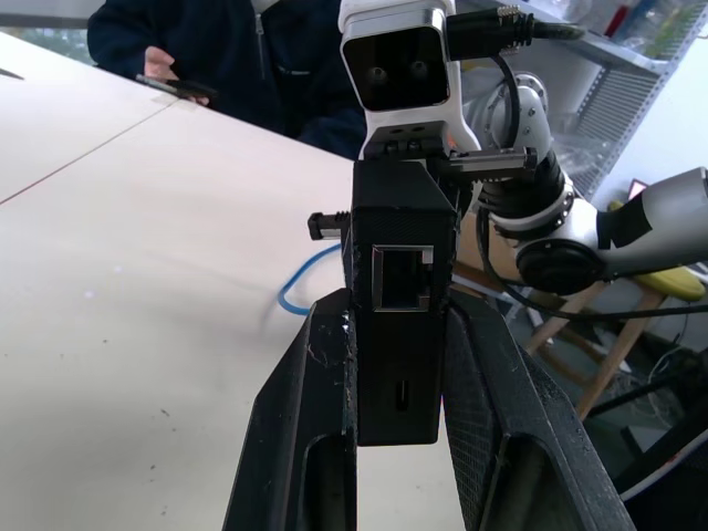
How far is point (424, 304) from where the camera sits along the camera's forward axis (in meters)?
0.090

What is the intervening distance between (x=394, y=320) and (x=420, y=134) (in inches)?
4.60

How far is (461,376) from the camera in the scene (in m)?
0.076

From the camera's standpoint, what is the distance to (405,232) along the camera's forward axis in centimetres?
8.8

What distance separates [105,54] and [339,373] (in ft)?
3.269

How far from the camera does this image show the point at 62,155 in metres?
0.413

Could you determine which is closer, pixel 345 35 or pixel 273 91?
pixel 345 35

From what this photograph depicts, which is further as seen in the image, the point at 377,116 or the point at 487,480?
the point at 377,116

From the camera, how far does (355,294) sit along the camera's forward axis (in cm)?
9.1

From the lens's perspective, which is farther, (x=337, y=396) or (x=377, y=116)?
(x=377, y=116)

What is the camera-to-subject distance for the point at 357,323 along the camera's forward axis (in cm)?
9.1

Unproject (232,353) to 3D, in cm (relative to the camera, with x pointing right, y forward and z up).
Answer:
(-7.8, 28.2, -5.5)

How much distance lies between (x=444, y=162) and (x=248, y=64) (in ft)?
2.745

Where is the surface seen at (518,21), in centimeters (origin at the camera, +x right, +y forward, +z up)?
(5.5, 14.5, 8.4)

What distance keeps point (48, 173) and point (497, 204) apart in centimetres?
38.1

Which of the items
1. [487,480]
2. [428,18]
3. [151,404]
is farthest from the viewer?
[151,404]

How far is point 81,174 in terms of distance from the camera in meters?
0.395

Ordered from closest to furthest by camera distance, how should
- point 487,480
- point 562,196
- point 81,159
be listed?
point 487,480, point 562,196, point 81,159

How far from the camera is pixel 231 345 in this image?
11.30 inches

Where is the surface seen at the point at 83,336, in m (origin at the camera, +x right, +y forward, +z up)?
(-0.156, 0.248, -0.039)

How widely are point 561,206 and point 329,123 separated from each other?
66.9 centimetres

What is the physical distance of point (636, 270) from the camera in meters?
0.325

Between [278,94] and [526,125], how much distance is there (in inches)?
30.09
